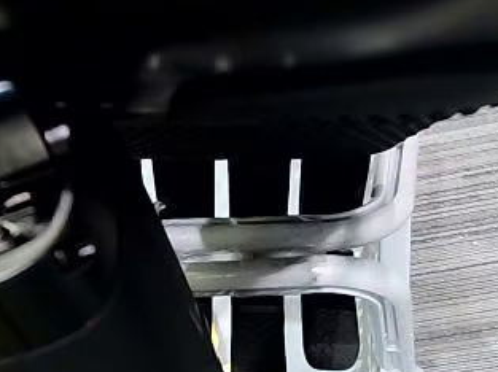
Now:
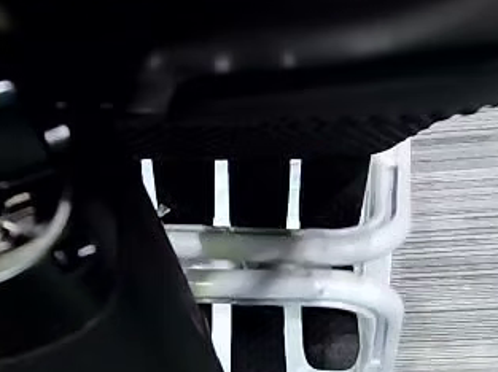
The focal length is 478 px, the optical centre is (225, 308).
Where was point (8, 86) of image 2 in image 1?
on the gripper
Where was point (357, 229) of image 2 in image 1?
moved
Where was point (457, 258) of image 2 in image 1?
[464, 215]
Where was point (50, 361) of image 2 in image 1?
on the gripper
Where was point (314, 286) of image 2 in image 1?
moved
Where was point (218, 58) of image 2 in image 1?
on the gripper
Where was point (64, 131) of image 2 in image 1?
on the gripper
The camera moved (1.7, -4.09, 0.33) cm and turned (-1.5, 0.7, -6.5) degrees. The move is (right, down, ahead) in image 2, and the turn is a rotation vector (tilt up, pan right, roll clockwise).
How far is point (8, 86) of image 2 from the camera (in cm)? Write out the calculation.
Same point in image 1: it moves with the camera, so can't triangulate
Depth by eye ≈ 5.2 cm
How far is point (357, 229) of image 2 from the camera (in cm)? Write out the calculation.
Same point in image 1: it moved, so can't triangulate
Depth by eye ≈ 10.0 cm
